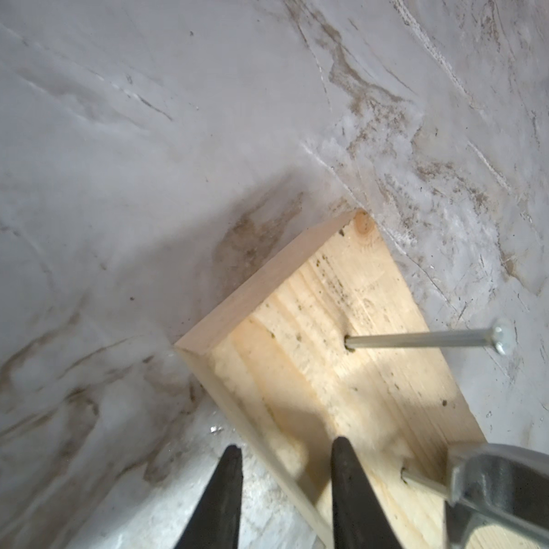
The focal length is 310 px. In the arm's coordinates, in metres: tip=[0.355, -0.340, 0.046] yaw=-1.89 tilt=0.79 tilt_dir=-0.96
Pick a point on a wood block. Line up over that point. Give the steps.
Wood block: pixel (300, 391)
Going straight down, the gripper lands at: (275, 460)
Error right in the picture ≈ 0.004 m
Error up in the picture ≈ 0.020 m
Picture right, in the arm's axes = (cos(yaw), sin(yaw)) = (cos(-1.89), sin(-1.89)) = (-0.314, -0.949)
Picture up, in the arm's axes = (-sin(yaw), cos(yaw)) = (0.949, -0.314)
Move = error right × picture right + error up × picture up = 0.004 × (-0.314, -0.949) + 0.020 × (0.949, -0.314) = (0.018, -0.010) m
Goal = tip + move = (0.355, -0.340) + (0.018, -0.010) = (0.373, -0.350) m
Length of the move = √(0.018² + (-0.010)²) = 0.021 m
Already lined up (within 0.02 m)? 0.021 ≥ 0.02, so no
